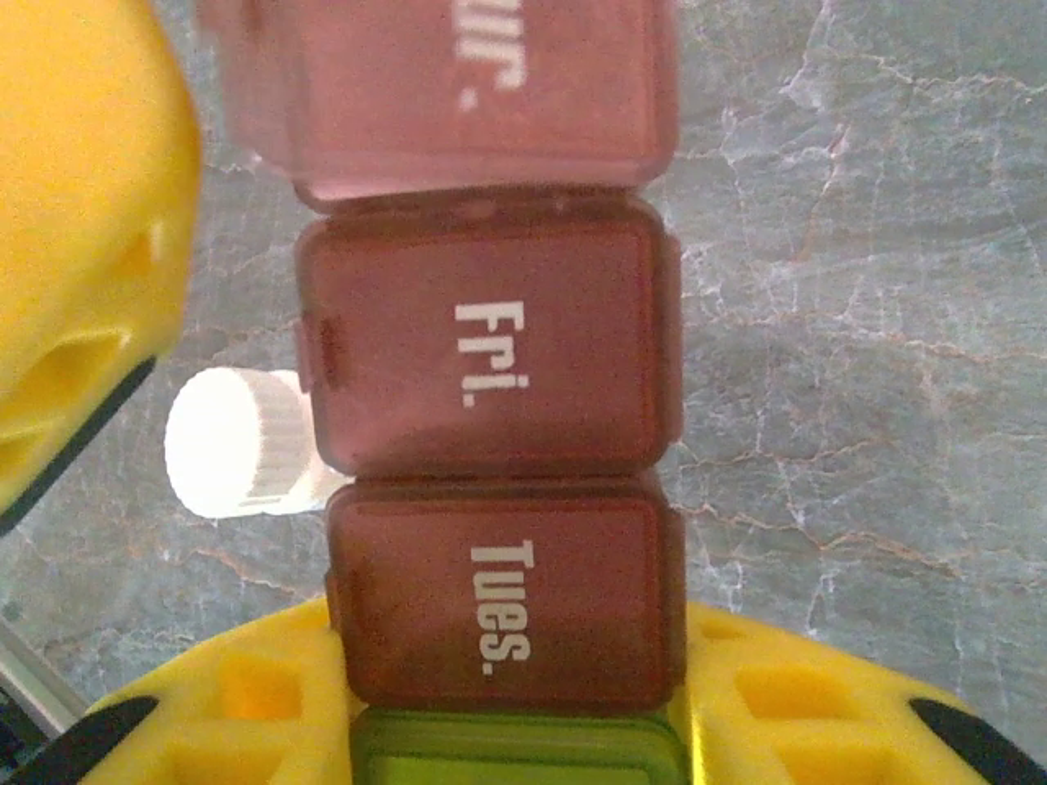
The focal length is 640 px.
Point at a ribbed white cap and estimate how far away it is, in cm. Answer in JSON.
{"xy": [241, 457], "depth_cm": 16.8}
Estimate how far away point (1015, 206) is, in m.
0.161
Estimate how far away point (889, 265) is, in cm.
17.3
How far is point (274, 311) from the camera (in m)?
0.285
